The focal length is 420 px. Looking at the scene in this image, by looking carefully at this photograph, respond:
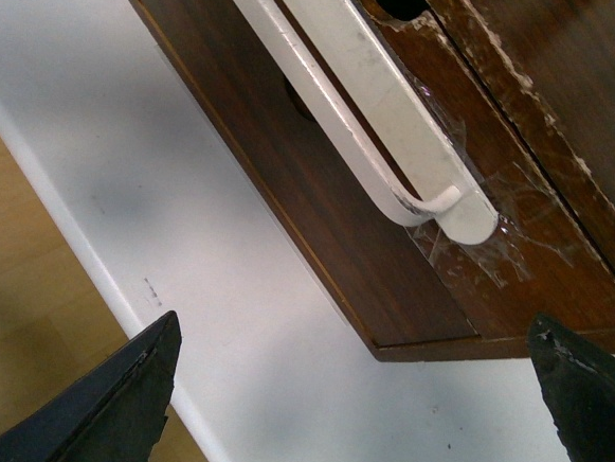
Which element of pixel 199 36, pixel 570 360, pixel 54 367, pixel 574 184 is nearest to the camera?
pixel 570 360

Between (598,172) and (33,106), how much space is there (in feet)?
1.072

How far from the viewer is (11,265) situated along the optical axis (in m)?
0.914

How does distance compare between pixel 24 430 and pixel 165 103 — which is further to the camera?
pixel 165 103

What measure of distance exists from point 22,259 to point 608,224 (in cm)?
107.3

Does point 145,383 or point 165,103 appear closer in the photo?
point 145,383

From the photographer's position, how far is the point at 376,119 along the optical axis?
0.187 metres

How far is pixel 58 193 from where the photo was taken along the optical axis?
276 millimetres

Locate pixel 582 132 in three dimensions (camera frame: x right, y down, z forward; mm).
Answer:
(98, -35, 147)

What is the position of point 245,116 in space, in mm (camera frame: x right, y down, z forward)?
(-43, -79, 291)

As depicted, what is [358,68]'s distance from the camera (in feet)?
0.594

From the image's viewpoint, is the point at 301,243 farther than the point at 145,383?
Yes

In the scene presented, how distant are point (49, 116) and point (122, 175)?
6.3 cm

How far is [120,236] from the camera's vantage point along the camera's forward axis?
28.2 centimetres

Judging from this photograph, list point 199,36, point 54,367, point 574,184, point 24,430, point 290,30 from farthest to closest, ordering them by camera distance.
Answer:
point 54,367 → point 199,36 → point 290,30 → point 574,184 → point 24,430

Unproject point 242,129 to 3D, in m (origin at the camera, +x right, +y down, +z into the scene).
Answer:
(-0.046, -0.073, 0.304)

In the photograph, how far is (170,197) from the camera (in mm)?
303

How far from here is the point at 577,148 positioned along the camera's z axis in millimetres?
143

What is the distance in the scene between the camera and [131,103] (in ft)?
1.027

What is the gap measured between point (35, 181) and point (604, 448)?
1.037 feet

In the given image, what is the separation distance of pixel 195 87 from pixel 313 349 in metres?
0.217

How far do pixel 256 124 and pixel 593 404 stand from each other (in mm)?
247

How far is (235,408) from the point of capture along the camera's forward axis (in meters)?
0.278
